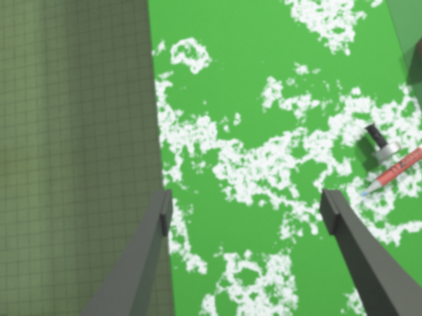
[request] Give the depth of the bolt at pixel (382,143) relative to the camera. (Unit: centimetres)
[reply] 28.4 centimetres
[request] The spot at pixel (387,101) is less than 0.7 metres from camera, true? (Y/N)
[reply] Y
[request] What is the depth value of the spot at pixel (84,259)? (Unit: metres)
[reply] 1.213 metres
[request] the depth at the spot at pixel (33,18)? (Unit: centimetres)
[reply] 140.5 centimetres
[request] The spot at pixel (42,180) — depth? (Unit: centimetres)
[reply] 129.1 centimetres
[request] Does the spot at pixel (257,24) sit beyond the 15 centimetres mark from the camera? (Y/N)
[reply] Y
